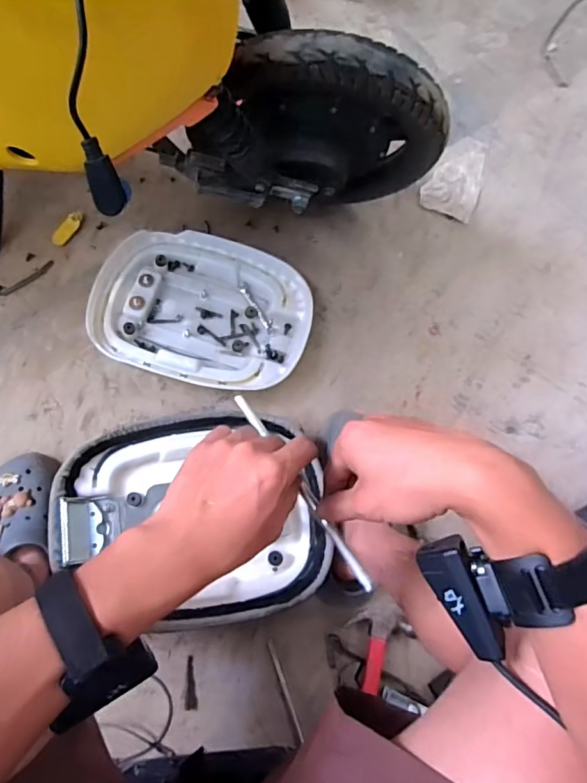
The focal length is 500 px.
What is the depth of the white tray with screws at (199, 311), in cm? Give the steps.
Edges: (95, 278), (308, 341)
True size across the line of sight ≈ 37.5 cm
Size in the image = √((308 - 95)² + (341 - 278)²) = 222 px
Depth = focal length × true size / size in the image = 500 × 37.5 / 222 = 84.5 cm
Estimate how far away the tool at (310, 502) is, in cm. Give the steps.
Edges: (238, 395), (371, 592)
True size across the line of sight ≈ 19.2 cm
Size in the image = √((371 - 238)² + (592 - 395)²) = 238 px
Depth = focal length × true size / size in the image = 500 × 19.2 / 238 = 40.3 cm
